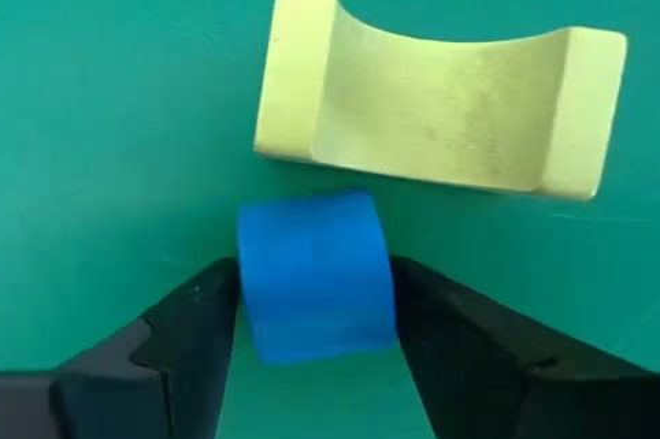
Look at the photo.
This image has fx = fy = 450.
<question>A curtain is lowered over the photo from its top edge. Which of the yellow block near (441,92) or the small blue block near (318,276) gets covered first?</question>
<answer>The yellow block.</answer>
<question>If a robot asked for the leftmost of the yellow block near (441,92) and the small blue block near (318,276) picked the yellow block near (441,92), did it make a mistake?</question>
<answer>Yes.</answer>
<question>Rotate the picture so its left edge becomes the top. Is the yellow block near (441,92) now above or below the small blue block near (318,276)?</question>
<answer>Below.</answer>
